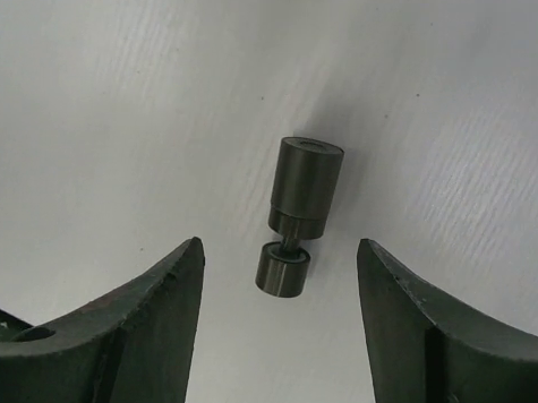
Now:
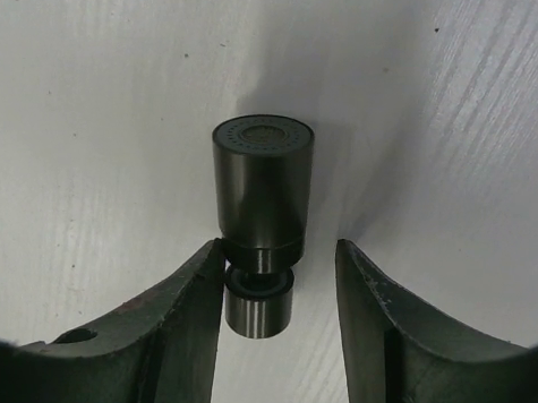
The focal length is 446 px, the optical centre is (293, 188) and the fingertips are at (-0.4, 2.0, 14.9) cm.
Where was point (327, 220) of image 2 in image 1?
[341, 221]
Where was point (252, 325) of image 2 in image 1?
[277, 281]
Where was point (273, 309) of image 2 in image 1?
[294, 274]
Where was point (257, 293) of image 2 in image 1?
[284, 260]
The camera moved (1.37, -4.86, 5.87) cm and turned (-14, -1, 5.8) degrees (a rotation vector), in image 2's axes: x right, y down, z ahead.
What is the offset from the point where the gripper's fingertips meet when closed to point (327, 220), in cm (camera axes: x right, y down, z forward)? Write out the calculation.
In image 1: (341, 221)
Lens distortion: small
With the camera's turn undone = (341, 221) rotated by (14, 1, -5.8) degrees = (347, 106)
Shift in y = 106 - 220 = -114 px
Pixels from centre = 106 - 188 = -82 px
Depth = (focal length * move down - pixels from centre * move ahead) / shift = (446 * (-4.86) - (-82) * 5.87) / (-114) = (-2167.56 - (-481.34)) / (-114) = -1686.22 / (-114) = 14.8 cm
Right of the camera = (x - centre x) * depth / focal length = (327 - 293) * 14.8 / 446 = 1.1 cm
Down from the camera = (y - centre y) * depth / focal length = (220 - 188) * 14.8 / 446 = 1.1 cm
Offset = (right, down, depth) - fingertips = (1.1, 1.1, 14.8) - (-0.4, 2.0, 14.9) = (1.5, -0.9, -0.1) cm
Would closing now pinch that exact spot? maybe
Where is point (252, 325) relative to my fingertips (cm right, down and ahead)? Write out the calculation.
In image 1: (277, 281)
Lens distortion: small
With the camera's turn undone = (277, 281) rotated by (14, 1, -5.8) degrees = (289, 172)
Shift in y = 172 - 325 = -153 px
Pixels from centre = 172 - 188 = -16 px
Depth = (focal length * move down - pixels from centre * move ahead) / shift = (446 * (-4.86) - (-16) * 5.87) / (-153) = (-2167.56 - (-93.92)) / (-153) = -2073.64 / (-153) = 13.6 cm
Right of the camera = (x - centre x) * depth / focal length = (252 - 293) * 13.6 / 446 = -1.3 cm
Down from the camera = (y - centre y) * depth / focal length = (325 - 188) * 13.6 / 446 = 4.2 cm
Offset = (right, down, depth) - fingertips = (-1.3, 4.2, 13.6) - (-0.4, 2.0, 14.9) = (-0.9, 2.2, -1.3) cm
Would closing now pinch that exact spot? maybe
